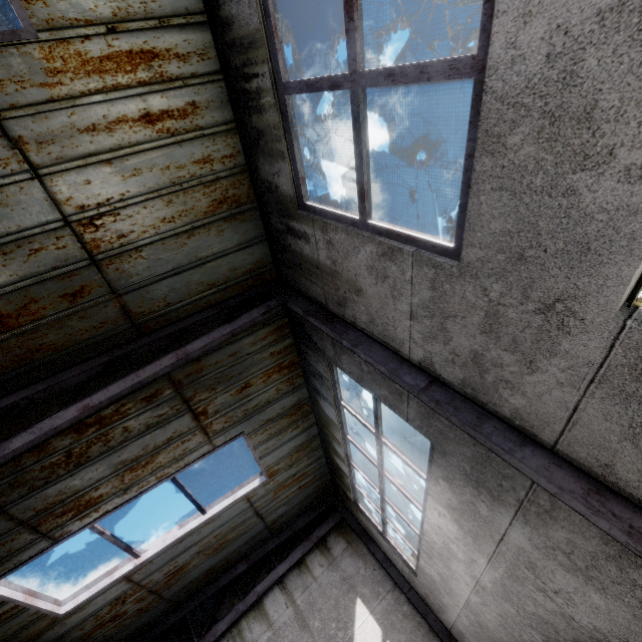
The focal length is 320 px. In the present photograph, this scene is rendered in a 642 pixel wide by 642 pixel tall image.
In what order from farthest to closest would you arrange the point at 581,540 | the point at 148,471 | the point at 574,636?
the point at 148,471
the point at 574,636
the point at 581,540

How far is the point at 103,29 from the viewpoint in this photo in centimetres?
294

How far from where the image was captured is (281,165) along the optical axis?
3.50 m

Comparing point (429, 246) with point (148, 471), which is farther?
point (148, 471)

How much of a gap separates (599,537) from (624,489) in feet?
2.27

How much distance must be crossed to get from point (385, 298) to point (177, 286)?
114 inches

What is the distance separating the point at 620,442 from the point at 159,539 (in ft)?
27.1

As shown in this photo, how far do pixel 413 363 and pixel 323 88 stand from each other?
8.57 feet

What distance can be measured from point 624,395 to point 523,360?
0.55 m

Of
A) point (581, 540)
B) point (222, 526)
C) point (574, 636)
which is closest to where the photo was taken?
point (581, 540)

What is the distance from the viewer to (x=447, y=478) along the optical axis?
12.9 feet

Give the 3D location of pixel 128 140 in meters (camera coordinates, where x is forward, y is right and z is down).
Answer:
(3.41, -2.04, -1.91)

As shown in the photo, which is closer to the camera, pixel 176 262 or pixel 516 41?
pixel 516 41

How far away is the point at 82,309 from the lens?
3.92m

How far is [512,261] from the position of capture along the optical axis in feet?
6.53

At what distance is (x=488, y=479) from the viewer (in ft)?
10.8

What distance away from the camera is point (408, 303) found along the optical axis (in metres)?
2.95

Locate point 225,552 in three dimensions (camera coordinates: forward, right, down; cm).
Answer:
(824, -246, 594)

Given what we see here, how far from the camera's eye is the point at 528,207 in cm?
177

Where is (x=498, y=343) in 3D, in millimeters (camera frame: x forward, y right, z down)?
(2373, 1309, 167)

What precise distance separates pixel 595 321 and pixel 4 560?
26.5 feet

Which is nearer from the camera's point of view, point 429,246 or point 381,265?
point 429,246

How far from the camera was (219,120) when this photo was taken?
12.3 ft
